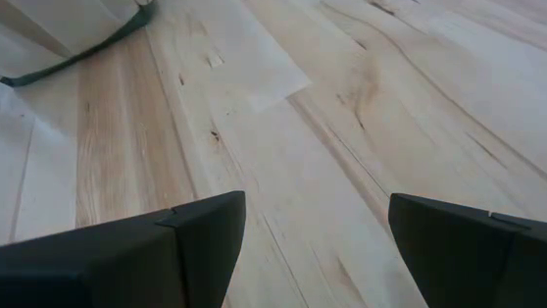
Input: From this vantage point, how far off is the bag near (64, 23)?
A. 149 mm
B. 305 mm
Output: B.
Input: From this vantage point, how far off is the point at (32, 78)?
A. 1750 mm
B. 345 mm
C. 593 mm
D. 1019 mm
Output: B.
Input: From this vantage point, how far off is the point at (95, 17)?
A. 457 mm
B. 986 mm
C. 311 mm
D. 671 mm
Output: C.
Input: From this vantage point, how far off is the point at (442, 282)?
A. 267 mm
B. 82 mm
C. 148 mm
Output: B.
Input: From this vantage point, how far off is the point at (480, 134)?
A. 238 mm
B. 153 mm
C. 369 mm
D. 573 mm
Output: B.
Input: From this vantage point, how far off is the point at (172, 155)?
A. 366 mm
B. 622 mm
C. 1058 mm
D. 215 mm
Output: D.
